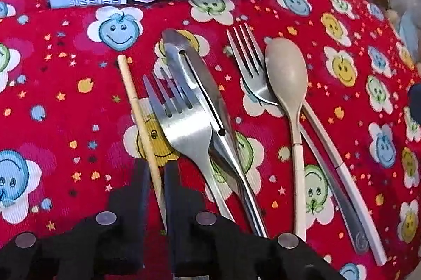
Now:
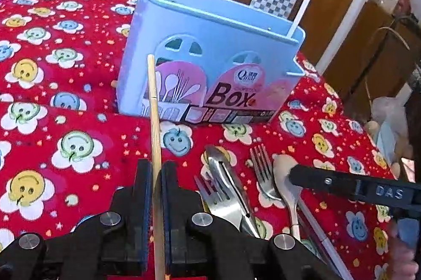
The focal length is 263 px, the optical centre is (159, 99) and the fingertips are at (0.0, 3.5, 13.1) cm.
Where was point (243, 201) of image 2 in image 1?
[216, 111]
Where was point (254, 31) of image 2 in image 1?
out of view
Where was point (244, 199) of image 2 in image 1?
[217, 108]
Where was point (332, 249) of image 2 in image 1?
[349, 180]
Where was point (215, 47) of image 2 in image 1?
out of view
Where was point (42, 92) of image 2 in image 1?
out of view
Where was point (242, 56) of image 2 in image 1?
out of view
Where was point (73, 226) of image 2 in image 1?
out of view
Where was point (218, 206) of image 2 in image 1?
[174, 120]
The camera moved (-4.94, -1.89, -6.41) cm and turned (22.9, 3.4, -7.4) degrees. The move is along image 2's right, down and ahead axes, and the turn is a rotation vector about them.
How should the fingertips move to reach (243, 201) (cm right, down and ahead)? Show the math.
Match in image 1: (216, 111)
Lens distortion: too large to triangulate
Depth by eye ≈ 19.0 cm
Right of the camera ≈ 6.7 cm
Down from the camera ≈ 8.1 cm
From the fingertips = (right, down, depth) - fingertips = (6.7, 8.1, 19.0) - (0.0, 3.5, 13.1) = (6.7, 4.6, 5.9) cm
Between the fingers? no
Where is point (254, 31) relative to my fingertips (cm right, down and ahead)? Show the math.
Match in image 1: out of view, so can't triangulate
Depth by eye ≈ 19.7 cm
Right of the camera ≈ 7.6 cm
Down from the camera ≈ -5.5 cm
From the fingertips = (right, down, depth) - fingertips = (7.6, -5.5, 19.7) - (0.0, 3.5, 13.1) = (7.6, -9.0, 6.6) cm
Between the fingers? no
